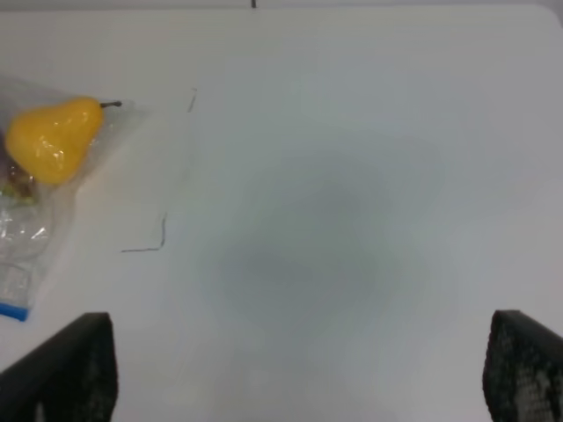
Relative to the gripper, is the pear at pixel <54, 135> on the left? yes
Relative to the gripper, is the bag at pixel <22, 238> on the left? yes
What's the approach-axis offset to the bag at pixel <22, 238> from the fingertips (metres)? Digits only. 0.342
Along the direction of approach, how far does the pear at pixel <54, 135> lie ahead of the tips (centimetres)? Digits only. 38.6
